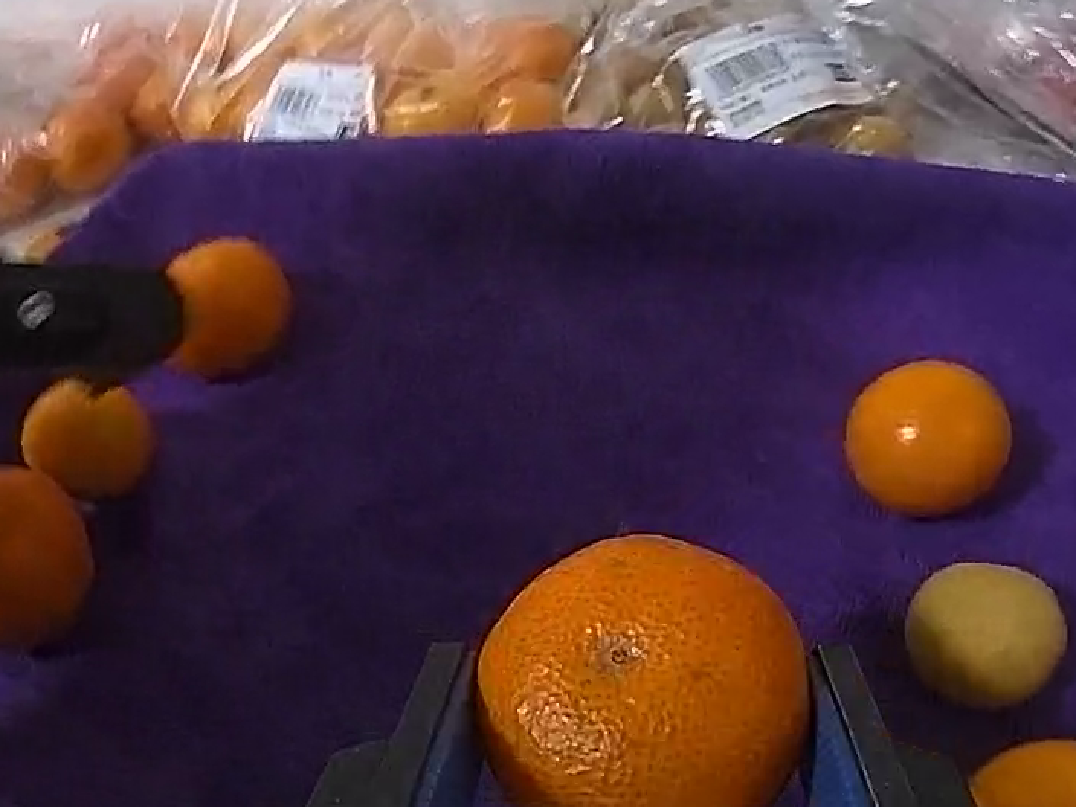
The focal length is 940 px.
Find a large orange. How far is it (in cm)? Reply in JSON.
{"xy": [643, 682], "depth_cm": 10.5}
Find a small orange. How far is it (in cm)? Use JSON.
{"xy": [931, 427], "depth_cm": 17.3}
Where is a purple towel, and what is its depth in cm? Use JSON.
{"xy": [550, 345], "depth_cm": 23.5}
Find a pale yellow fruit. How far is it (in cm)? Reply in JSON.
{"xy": [983, 627], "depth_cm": 14.7}
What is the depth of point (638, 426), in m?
0.213
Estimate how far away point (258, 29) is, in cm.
32.5
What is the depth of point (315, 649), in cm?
18.0
